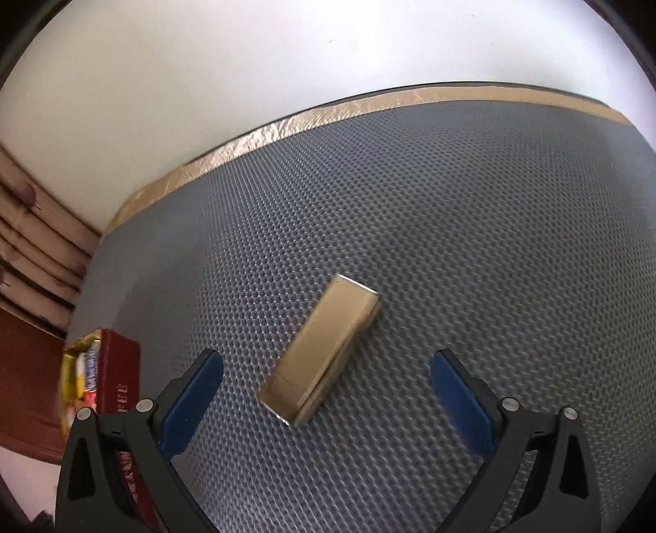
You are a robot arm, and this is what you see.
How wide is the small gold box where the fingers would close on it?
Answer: 1.3 in.
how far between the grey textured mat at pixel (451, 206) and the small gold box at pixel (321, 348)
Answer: 5.4 in.
